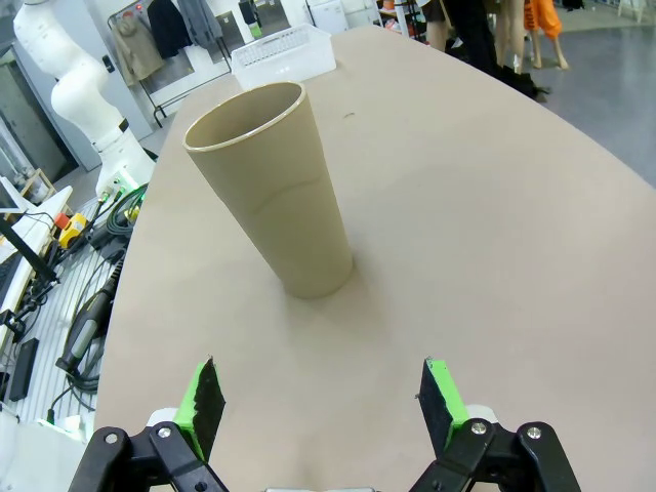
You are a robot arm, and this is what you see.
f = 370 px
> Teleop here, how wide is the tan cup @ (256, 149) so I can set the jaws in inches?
2.8
